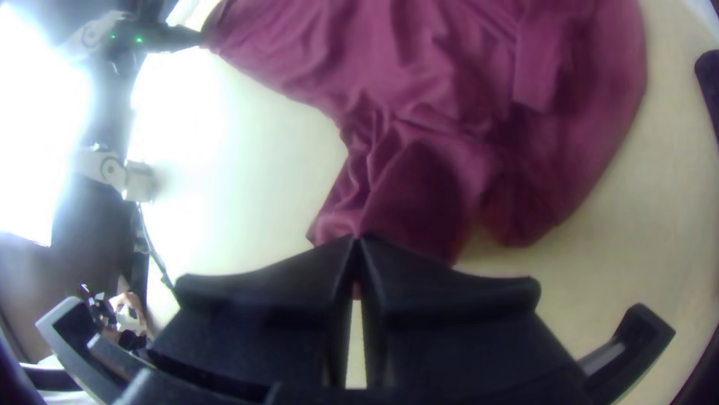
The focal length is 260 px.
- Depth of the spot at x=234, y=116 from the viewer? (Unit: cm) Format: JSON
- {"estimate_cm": 28.2}
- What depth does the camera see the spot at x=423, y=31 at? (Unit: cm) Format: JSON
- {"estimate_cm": 18.8}
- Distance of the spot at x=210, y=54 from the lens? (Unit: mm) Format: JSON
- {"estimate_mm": 337}
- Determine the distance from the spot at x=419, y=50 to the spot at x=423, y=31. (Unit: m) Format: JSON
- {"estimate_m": 0.022}
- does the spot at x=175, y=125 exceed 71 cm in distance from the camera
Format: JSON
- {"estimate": false}
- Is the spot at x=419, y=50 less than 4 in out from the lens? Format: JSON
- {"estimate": false}
